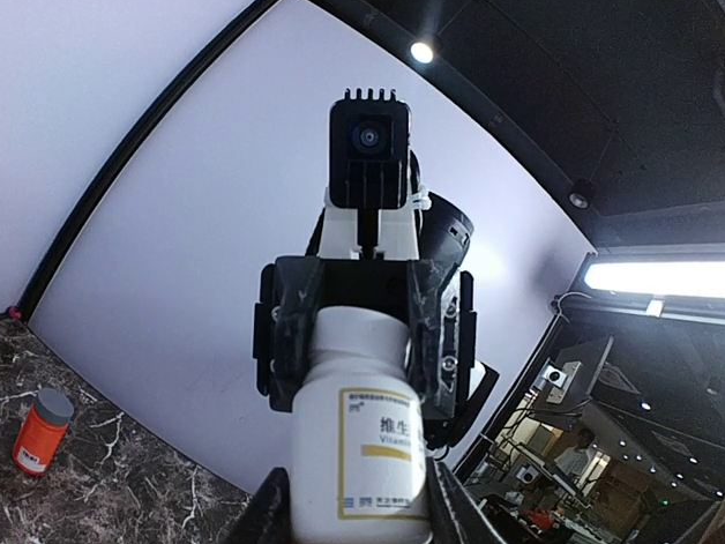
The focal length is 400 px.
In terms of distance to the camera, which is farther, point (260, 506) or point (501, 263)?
point (501, 263)

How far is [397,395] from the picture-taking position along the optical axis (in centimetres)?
9.1

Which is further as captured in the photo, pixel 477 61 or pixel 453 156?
pixel 477 61

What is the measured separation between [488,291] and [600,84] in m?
2.458

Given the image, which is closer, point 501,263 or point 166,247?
point 166,247

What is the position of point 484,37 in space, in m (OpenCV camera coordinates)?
(0.924, -1.750, 2.521)

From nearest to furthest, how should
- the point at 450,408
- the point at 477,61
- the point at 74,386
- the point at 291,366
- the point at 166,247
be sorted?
1. the point at 291,366
2. the point at 450,408
3. the point at 74,386
4. the point at 166,247
5. the point at 477,61

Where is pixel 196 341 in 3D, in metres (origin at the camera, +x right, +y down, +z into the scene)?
(-0.328, 0.138, 0.732)

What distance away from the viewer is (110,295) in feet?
2.270

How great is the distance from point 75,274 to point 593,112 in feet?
10.896

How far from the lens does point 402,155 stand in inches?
6.57

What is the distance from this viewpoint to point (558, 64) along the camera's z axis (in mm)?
2502

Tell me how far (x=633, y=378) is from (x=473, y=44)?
176.86 inches

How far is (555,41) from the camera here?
2.301 meters

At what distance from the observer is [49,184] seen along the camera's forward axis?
0.526 metres

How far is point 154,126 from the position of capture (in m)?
0.706

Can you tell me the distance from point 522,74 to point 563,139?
0.579 m

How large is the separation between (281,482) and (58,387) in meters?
0.681

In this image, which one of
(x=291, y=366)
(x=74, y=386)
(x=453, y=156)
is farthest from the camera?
(x=453, y=156)

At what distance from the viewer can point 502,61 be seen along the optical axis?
255.1 cm

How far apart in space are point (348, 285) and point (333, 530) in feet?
0.362

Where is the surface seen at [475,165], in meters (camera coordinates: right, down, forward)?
(0.254, -0.239, 0.849)

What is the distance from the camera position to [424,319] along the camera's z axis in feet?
0.341
